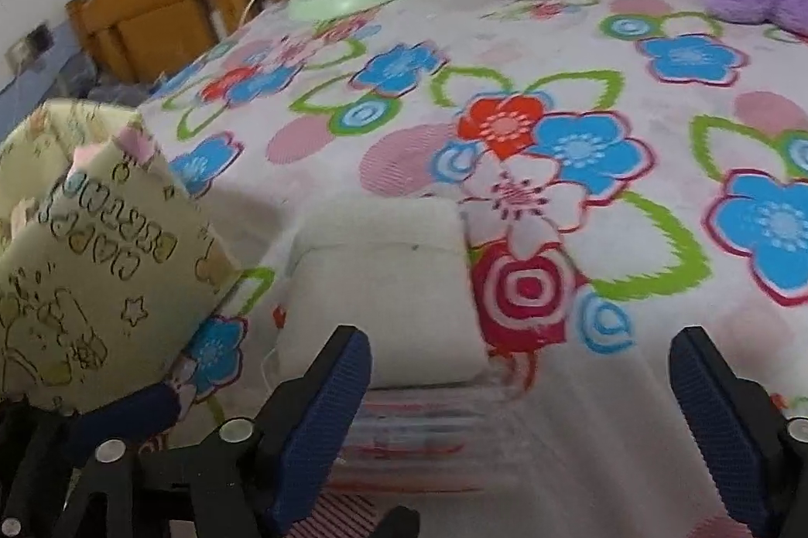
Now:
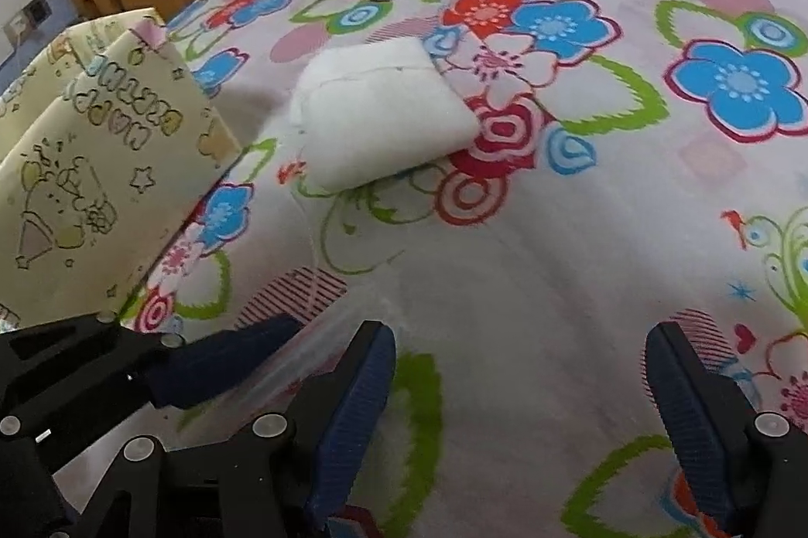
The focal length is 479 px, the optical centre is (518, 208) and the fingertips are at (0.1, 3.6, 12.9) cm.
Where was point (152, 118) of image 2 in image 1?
[142, 244]
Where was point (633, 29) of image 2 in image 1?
[667, 155]
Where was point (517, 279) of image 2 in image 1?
[548, 478]
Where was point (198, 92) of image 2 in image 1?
[192, 206]
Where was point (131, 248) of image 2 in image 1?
[124, 384]
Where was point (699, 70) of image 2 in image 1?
[740, 212]
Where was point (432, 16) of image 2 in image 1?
[445, 124]
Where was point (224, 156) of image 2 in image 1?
[223, 281]
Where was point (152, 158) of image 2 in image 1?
[143, 287]
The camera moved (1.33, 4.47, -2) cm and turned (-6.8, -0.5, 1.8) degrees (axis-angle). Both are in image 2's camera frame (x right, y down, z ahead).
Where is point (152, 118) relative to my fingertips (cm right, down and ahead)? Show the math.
In image 1: (142, 244)
Lens distortion: too large to triangulate
Depth ≈ 16.9 cm
Right of the camera ≈ -16.7 cm
Down from the camera ≈ -4.1 cm
From the fingertips = (right, down, depth) − fingertips = (-16.7, -4.1, 16.9) − (0.1, 3.6, 12.9) = (-16.8, -7.7, 4.0) cm
Would closing now pinch that exact spot? no
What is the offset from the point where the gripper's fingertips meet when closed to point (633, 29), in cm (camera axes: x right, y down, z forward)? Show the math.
In image 1: (667, 155)
Lens distortion: too large to triangulate
Depth ≈ 25.7 cm
Right of the camera ≈ 6.7 cm
Down from the camera ≈ -10.3 cm
From the fingertips = (right, down, depth) − fingertips = (6.7, -10.3, 25.7) − (0.1, 3.6, 12.9) = (6.6, -13.9, 12.8) cm
Would closing now pinch that exact spot? no
